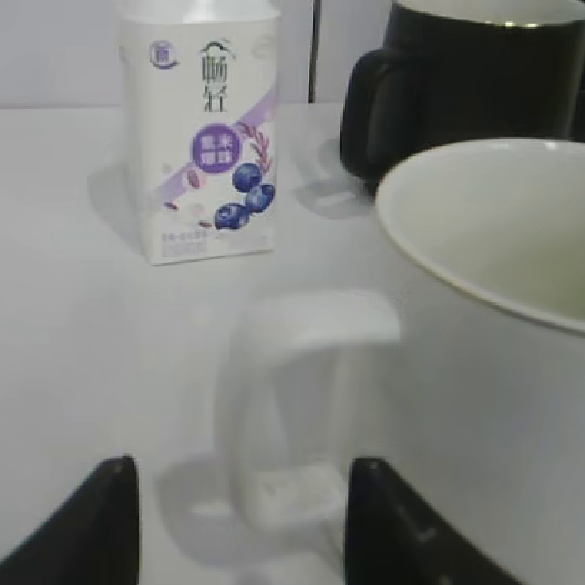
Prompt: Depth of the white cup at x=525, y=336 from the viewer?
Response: Approximately 11.0 cm.

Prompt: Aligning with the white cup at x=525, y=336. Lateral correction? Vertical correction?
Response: 4.4 cm to the right and 3.4 cm up.

